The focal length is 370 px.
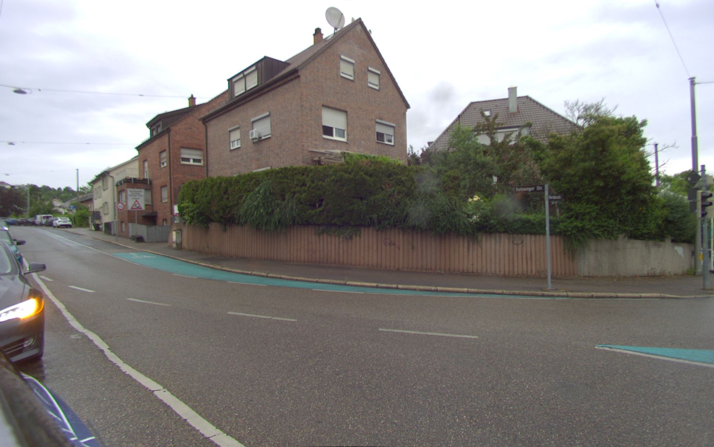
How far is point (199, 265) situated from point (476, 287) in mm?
11356

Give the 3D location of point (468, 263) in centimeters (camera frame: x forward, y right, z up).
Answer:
(1416, 444, -153)

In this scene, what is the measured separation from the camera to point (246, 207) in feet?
52.6

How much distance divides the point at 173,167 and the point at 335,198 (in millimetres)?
20172

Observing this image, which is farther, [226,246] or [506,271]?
[226,246]

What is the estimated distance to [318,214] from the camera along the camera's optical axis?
594 inches

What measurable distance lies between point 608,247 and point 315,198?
11.7 meters

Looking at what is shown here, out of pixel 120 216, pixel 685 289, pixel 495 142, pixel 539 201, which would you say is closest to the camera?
pixel 685 289

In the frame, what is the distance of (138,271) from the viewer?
45.1ft

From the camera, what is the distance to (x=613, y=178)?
43.6ft

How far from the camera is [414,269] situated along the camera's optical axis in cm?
1439

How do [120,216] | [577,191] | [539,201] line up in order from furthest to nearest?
[120,216], [539,201], [577,191]

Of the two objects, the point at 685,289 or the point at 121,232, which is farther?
the point at 121,232

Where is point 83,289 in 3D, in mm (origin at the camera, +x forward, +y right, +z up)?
(9517, -6868, -1676)

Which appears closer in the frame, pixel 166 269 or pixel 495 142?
pixel 166 269

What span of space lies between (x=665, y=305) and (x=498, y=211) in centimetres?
619

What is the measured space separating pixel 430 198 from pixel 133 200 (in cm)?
2458

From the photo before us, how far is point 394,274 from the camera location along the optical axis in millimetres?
13193

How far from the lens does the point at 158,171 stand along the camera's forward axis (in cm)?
3191

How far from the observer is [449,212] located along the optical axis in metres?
13.8

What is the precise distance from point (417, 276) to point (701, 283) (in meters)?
10.2

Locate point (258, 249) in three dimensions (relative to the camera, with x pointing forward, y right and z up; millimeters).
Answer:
(16774, -4194, -1196)

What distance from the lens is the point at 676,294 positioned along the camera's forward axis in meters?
10.4
